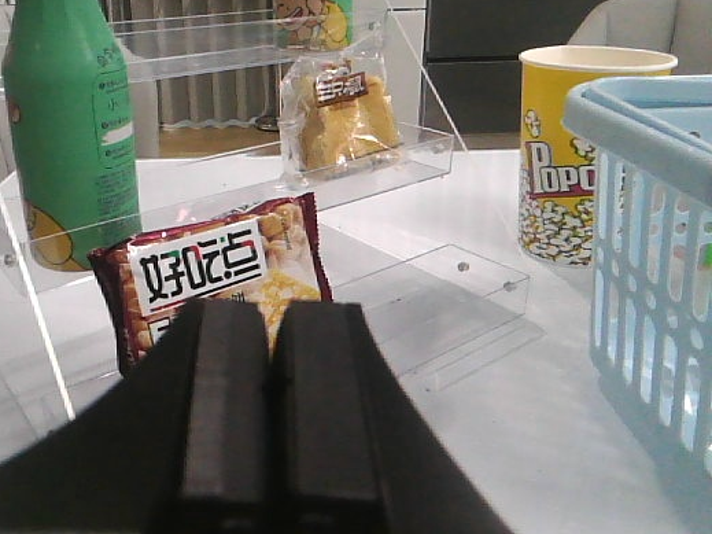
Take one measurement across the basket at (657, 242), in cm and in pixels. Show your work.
Actual size ≈ 21.3 cm
Edge pixels: (637, 77), (637, 438)
Apparent size = 438 - 77 = 361 px
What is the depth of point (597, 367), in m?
0.43
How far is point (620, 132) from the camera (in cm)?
32.8
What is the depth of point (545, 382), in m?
0.44
